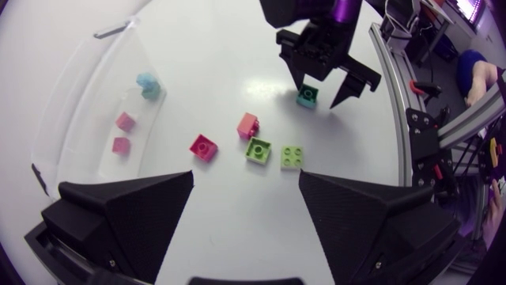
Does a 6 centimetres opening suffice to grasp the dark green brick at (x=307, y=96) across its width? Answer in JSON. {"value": true}
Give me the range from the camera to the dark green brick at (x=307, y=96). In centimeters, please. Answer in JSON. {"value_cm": 29.2}
